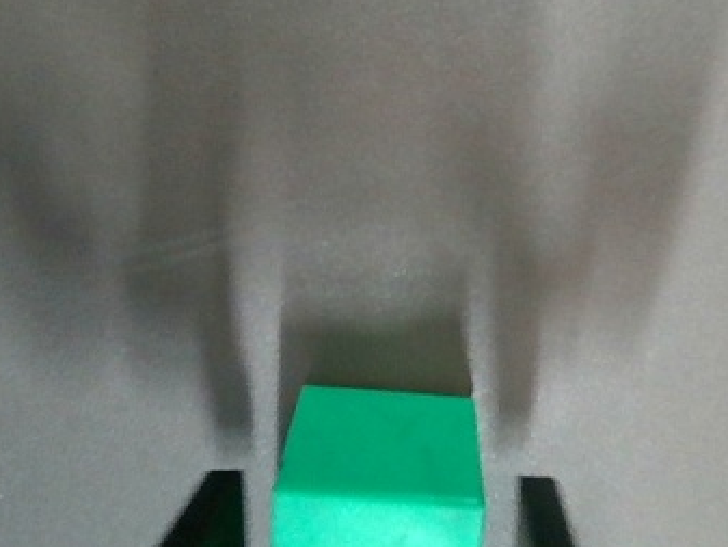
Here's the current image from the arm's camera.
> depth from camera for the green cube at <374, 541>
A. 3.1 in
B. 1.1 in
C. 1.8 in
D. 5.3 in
D
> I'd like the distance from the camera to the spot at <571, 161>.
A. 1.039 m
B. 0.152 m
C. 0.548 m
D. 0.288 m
B
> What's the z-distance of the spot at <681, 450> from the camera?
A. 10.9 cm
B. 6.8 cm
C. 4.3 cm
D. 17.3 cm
D
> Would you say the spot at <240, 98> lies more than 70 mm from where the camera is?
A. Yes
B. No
A
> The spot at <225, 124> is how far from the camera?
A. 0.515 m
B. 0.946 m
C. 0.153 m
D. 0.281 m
C
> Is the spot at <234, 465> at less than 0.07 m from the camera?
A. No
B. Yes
A
